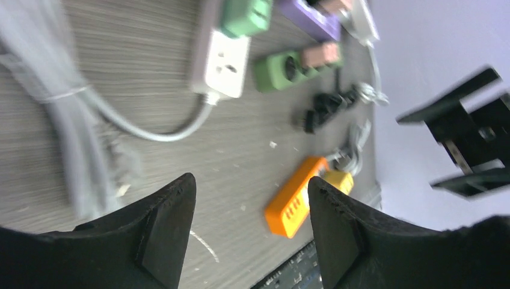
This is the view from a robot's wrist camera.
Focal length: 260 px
[request] Is the orange power strip at (287,210) left or right of the robot hand? Tell me briefly.
[reply] Right!
[request] What distance is the green plug at (246,13) from the robot's fingertips in centimetres? Tell me briefly.
[reply] approx 17.1 cm
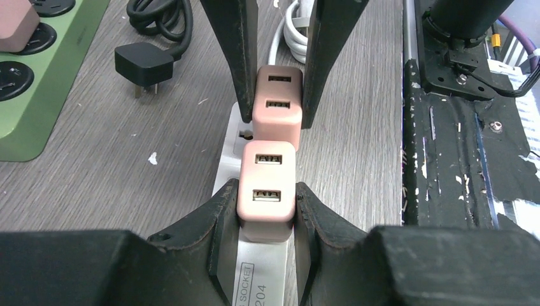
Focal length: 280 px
[request] Is the green power strip at (30,111) left or right of the robot hand? Tell me briefly.
[reply] Left!
[request] What distance is the white power strip at (261,259) from the robot's fingertips in centimetres? Tell me briefly.
[reply] approx 4.1 cm
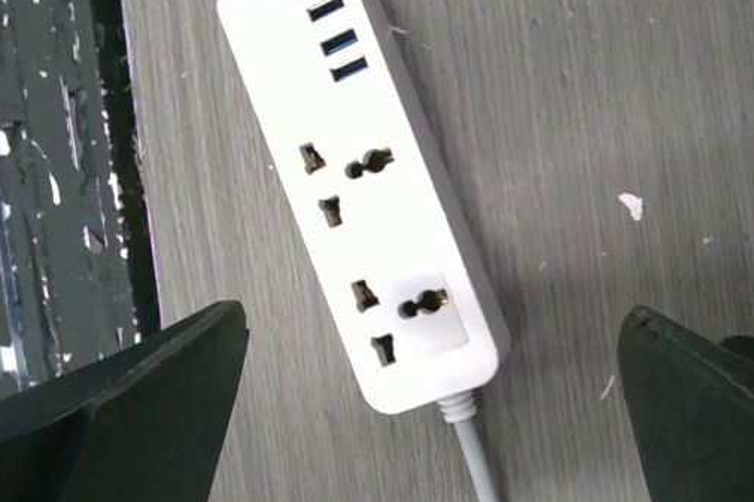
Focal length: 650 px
[request] Is the plug at (397,261) left or right of the robot hand? Tell me briefly.
[reply] Left!
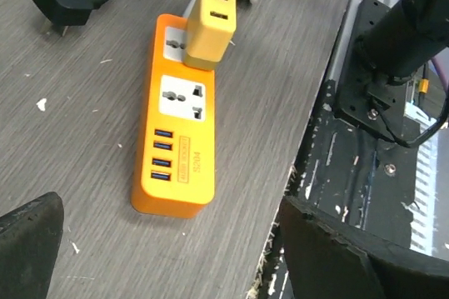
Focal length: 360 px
[request] Is the yellow plug at (212,17) left or right of the robot hand? Tell me briefly.
[reply] Right!
